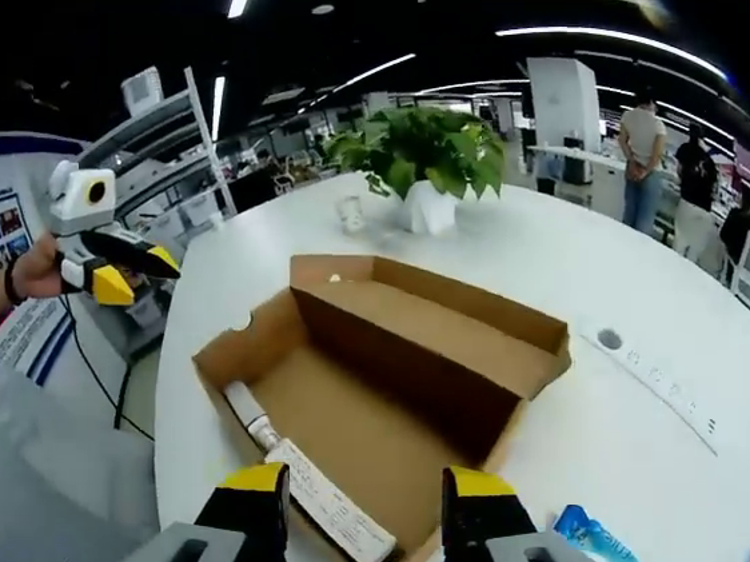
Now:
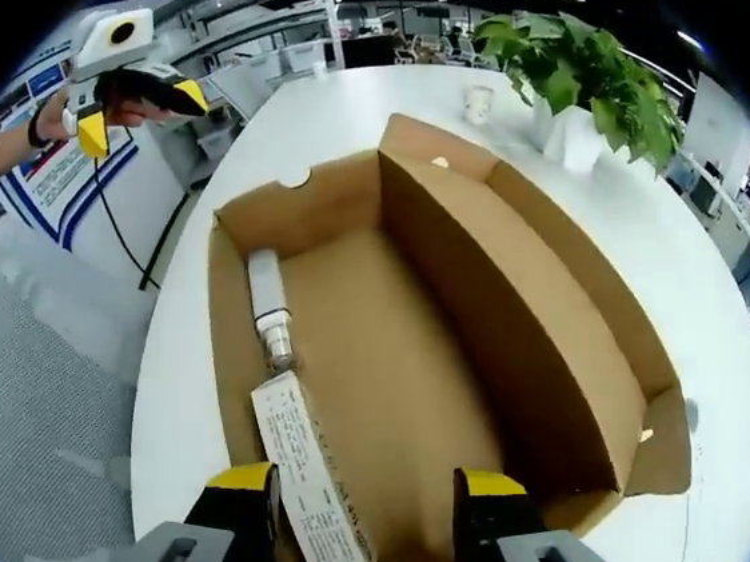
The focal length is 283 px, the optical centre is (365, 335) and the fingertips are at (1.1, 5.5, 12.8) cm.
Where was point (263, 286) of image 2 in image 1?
[243, 405]
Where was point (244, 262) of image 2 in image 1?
[222, 394]
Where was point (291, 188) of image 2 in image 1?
[242, 330]
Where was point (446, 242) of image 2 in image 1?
[359, 332]
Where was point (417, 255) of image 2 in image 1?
[342, 350]
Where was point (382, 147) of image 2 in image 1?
[292, 283]
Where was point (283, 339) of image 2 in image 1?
[271, 434]
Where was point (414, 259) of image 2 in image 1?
[342, 354]
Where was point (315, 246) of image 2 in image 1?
[270, 369]
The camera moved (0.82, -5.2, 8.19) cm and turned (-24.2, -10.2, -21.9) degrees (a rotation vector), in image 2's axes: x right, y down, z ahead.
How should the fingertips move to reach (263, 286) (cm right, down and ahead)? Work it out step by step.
Match in image 1: (243, 405)
Lens distortion: too large to triangulate
Depth by eye ≈ 22.2 cm
Right of the camera ≈ -8.4 cm
Down from the camera ≈ -4.1 cm
Offset = (right, down, depth) − fingertips = (-8.4, -4.1, 22.2) − (1.1, 5.5, 12.8) = (-9.5, -9.6, 9.4) cm
Between the fingers? no
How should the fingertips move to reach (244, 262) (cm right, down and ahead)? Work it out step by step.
Match in image 1: (222, 394)
Lens distortion: too large to triangulate
Depth by eye ≈ 24.6 cm
Right of the camera ≈ -11.5 cm
Down from the camera ≈ -7.0 cm
Offset = (right, down, depth) − fingertips = (-11.5, -7.0, 24.6) − (1.1, 5.5, 12.8) = (-12.6, -12.5, 11.8) cm
Between the fingers? no
